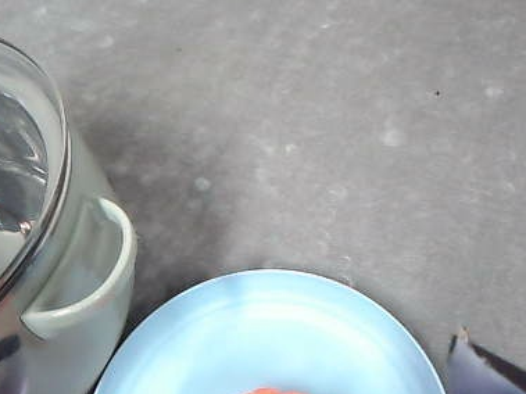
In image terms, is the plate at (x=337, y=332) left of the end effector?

No.

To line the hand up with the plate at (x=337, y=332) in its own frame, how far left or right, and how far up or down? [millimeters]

Right: 62 millimeters; down: 122 millimeters.

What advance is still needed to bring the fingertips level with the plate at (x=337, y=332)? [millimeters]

Roughly 216 millimeters.

